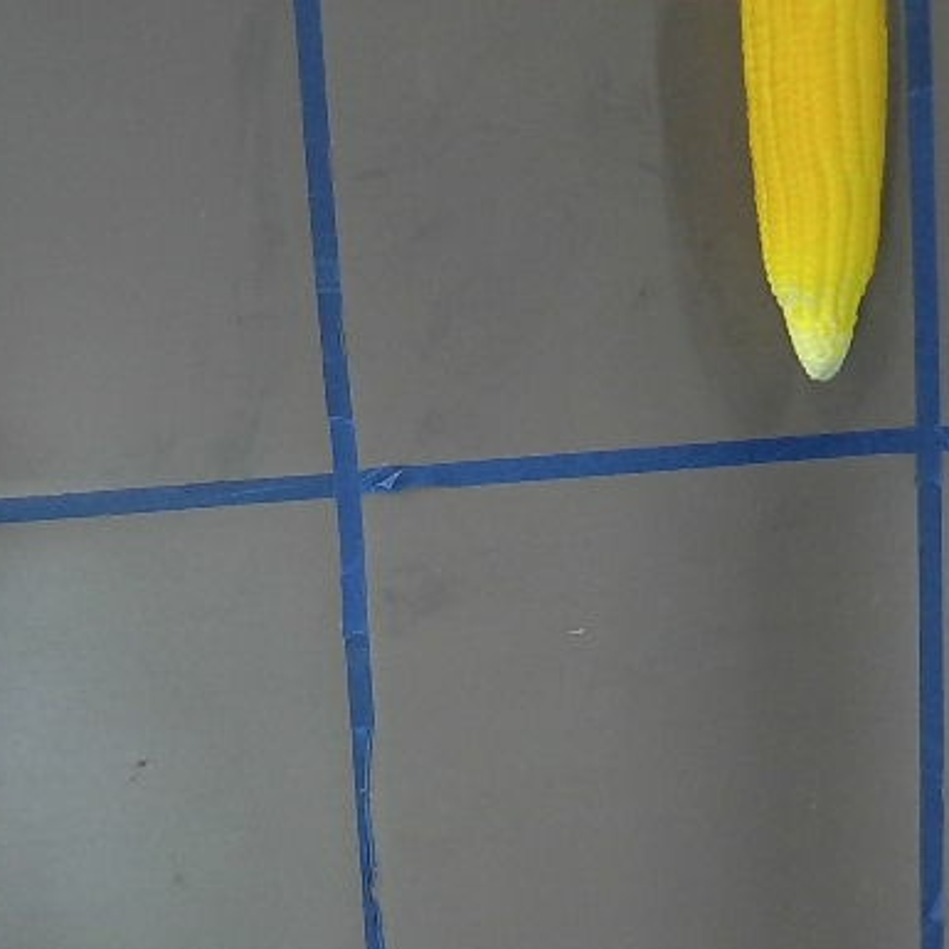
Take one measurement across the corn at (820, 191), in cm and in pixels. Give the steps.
Actual span ≈ 4.5 cm
Edges: (753, 191), (883, 191)
Apparent span = 883 - 753 = 130 px
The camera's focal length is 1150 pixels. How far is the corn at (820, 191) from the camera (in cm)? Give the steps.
Distance from the camera = focal length × actual span / apparent span = 1150 × 4.5 / 130 = 39.8 cm
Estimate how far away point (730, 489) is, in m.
0.466
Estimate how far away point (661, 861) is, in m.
0.487
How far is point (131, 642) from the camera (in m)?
0.472
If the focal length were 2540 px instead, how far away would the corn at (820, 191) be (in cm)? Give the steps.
Distance from the camera = focal length × actual span / apparent span = 2540 × 4.5 / 130 = 87.9 cm
